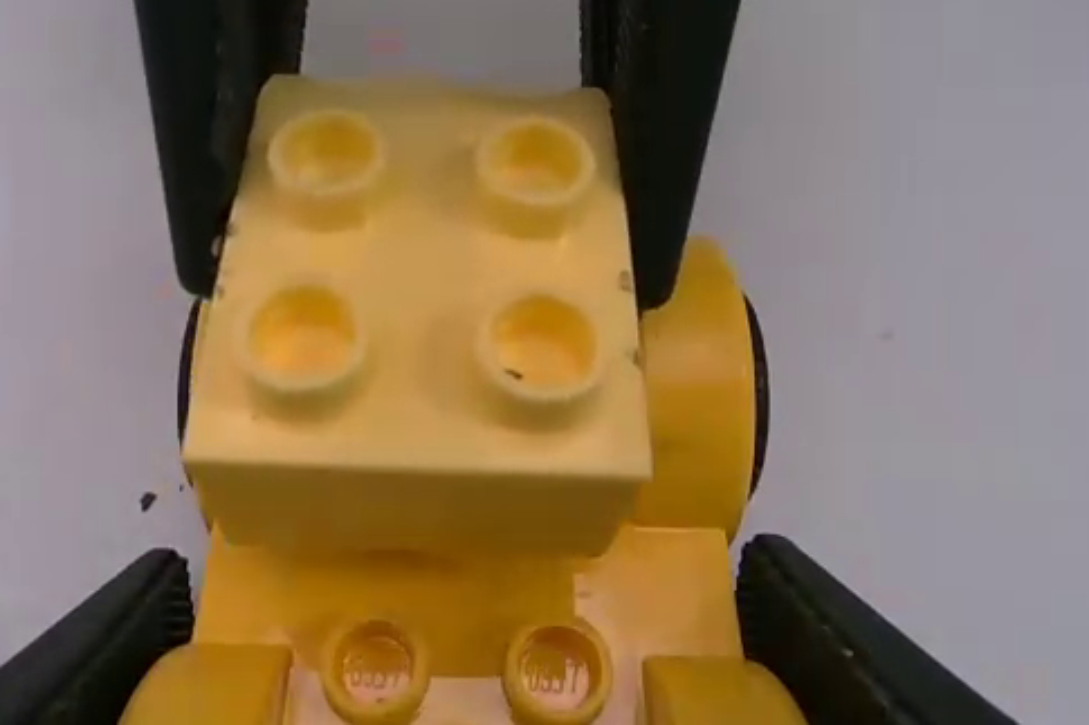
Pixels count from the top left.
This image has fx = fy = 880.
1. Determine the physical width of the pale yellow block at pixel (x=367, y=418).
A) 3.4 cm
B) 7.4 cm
A
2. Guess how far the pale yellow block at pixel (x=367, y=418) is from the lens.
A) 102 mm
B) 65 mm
B
